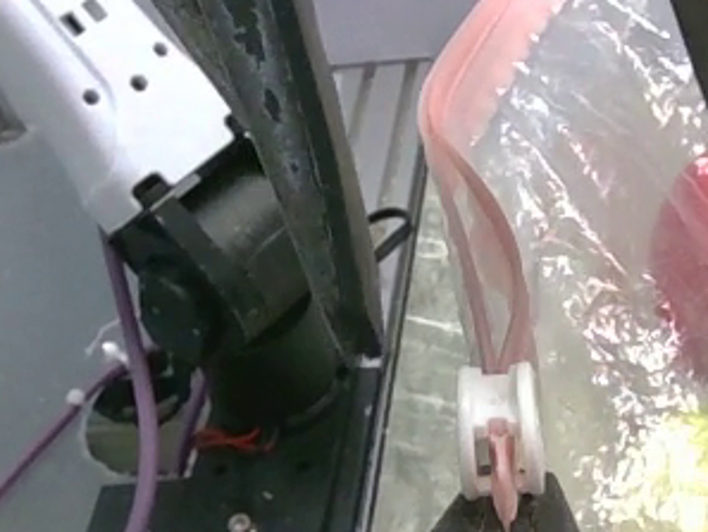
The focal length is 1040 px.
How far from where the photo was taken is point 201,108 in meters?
0.430

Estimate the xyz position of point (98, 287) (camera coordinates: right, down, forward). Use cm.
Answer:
(-14.2, 1.4, 63.2)

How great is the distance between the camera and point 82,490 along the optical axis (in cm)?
52.1

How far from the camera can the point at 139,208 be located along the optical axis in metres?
0.419

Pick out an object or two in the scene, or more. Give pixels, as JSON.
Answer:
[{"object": "clear zip-top bag", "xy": [647, 108]}, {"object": "pink zipper", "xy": [468, 201]}]

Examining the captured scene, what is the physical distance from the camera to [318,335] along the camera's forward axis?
19.29 inches

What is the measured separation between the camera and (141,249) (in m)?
0.433

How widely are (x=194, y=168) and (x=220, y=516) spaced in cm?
16.0

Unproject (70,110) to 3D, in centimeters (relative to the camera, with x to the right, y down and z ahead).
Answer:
(-10.1, -5.6, 41.3)

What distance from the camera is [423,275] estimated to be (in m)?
0.582

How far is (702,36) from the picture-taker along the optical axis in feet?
0.384

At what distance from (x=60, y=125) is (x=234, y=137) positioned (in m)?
0.063

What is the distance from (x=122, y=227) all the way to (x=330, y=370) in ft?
0.408

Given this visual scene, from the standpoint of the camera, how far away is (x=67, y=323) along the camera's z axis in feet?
2.017

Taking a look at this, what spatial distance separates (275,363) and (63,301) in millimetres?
201
